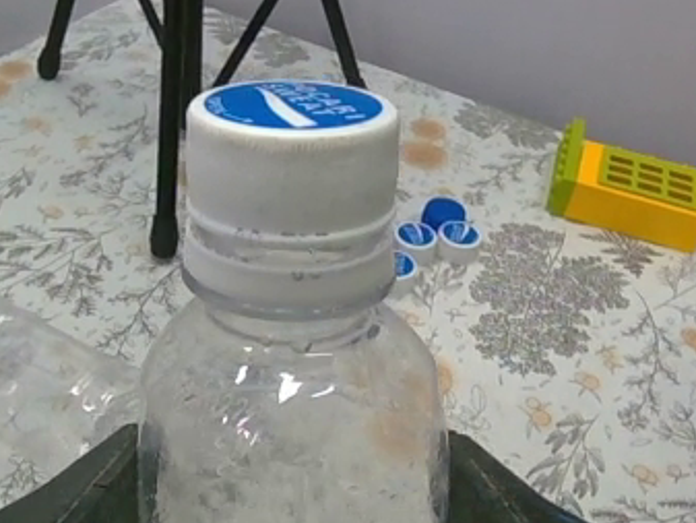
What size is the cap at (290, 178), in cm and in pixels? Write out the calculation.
Actual size ≈ 3.3 cm
Opposite edges: (286, 311), (294, 82)
Size in pixels = √((294 − 286)² + (311 − 82)²) = 229 px
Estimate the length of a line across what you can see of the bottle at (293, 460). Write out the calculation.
Actual size ≈ 4.9 cm
Opposite edges: (139, 460), (447, 460)
Size in pixels = 447 − 139 = 308 px
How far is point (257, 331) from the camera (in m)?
0.11
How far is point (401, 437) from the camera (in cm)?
12.0
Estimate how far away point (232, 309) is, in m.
0.11
